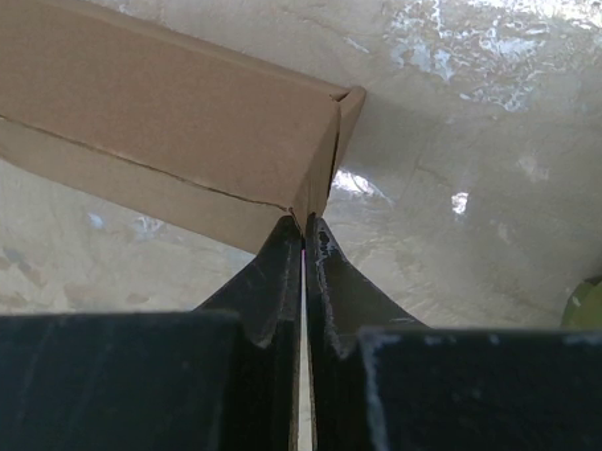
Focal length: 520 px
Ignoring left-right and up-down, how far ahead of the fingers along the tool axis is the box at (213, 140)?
5 millimetres
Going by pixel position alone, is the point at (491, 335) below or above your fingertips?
below
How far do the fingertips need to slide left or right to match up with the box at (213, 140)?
22 millimetres left
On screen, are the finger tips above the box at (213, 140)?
no
